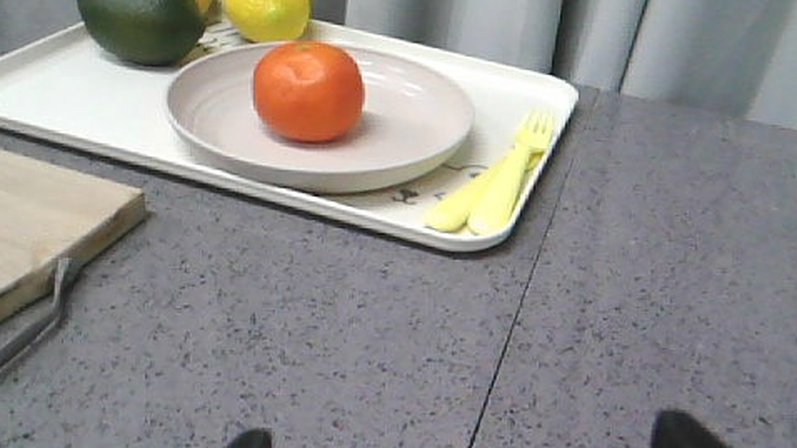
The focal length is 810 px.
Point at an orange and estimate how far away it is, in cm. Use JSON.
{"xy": [307, 80], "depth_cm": 49.9}
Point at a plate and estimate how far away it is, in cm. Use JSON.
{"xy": [416, 119], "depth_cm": 58.3}
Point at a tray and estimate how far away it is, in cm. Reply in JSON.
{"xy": [59, 92], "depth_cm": 57.5}
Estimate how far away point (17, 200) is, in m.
0.430
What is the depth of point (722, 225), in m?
0.510
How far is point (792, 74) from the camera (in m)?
0.640
